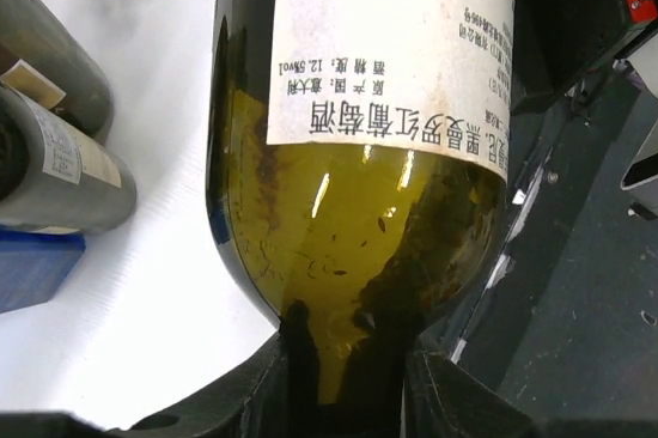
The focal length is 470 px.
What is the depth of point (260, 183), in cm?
9.9
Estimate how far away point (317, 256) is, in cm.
10.1
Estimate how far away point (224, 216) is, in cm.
10.9
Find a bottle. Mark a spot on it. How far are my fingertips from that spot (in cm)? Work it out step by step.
Where the fingertips would meet: at (356, 334), depth: about 14.9 cm
Bottle: at (358, 122), depth: about 9.2 cm
Forward = object depth - fingertip depth = 9.2 - 14.9 = -5.7 cm
Right of the fingertips: about 0.3 cm
Down from the fingertips: about -4.9 cm
Straight-line distance = sqrt(forward^2 + right^2 + down^2) = sqrt((-5.7)^2 + 0.3^2 + (-4.9)^2) = 7.5 cm
